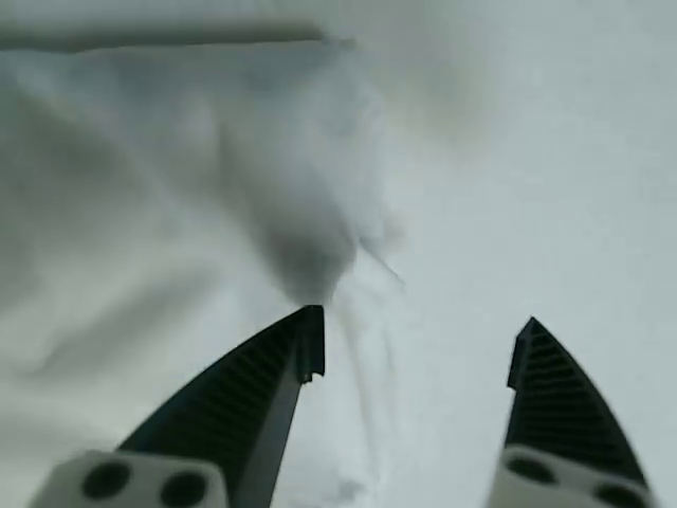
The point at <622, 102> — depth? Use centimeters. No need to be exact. Roughly 18cm
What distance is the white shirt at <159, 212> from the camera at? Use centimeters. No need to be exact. Roughly 16cm
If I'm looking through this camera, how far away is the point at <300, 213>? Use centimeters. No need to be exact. Roughly 17cm
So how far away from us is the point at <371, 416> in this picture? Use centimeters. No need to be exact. Roughly 20cm
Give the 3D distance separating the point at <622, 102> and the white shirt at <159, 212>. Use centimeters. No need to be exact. Roughly 17cm
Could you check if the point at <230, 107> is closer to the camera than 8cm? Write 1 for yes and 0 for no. 0
